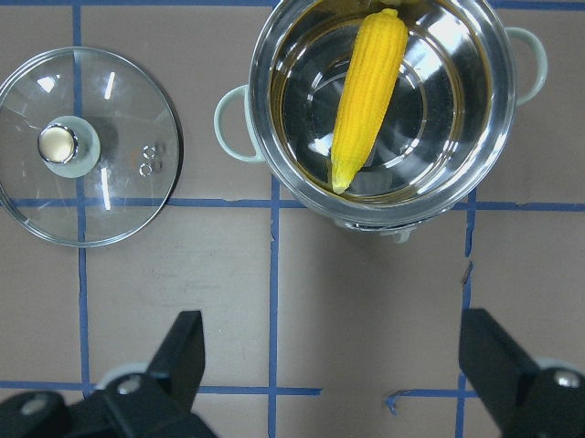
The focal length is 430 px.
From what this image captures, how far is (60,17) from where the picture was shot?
50.3 centimetres

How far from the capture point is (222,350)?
1.760 feet

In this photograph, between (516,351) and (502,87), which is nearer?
(516,351)

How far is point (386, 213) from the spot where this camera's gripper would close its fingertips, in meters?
0.244

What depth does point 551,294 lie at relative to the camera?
1.723 feet

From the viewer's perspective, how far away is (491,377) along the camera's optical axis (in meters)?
0.119

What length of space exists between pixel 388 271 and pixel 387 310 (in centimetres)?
4.9

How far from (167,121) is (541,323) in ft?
1.707

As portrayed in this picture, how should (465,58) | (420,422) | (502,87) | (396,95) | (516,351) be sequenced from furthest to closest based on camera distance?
(420,422), (396,95), (465,58), (502,87), (516,351)

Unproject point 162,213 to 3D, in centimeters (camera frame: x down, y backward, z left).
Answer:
(-0.6, -52.3, 16.8)

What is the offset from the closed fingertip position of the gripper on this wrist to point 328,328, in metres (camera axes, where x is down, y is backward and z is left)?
(0.099, -0.373, -0.024)

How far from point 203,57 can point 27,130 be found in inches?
9.08

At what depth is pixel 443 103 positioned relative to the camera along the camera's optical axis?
452 millimetres

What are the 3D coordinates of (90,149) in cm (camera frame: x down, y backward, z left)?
(-7.7, -47.9, 23.4)

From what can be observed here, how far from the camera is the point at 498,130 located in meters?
0.379

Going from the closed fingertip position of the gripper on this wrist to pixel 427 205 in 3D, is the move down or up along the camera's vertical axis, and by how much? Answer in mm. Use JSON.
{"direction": "up", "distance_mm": 50}

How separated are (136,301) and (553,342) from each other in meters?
0.521

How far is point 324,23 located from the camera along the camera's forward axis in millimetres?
424

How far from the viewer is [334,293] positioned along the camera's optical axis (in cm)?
52.8

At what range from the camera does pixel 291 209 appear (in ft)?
1.709

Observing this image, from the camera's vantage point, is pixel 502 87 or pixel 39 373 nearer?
pixel 502 87

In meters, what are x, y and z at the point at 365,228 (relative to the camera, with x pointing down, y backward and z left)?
(0.010, -0.403, -0.061)

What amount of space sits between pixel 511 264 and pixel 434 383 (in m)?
0.177

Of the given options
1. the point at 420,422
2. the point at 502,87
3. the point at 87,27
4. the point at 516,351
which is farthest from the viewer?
the point at 420,422

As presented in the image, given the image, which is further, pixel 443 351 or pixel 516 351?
pixel 443 351

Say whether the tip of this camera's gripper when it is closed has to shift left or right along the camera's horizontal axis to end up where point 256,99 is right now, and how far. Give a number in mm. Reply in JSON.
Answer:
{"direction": "left", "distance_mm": 50}

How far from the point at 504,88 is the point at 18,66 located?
538 millimetres
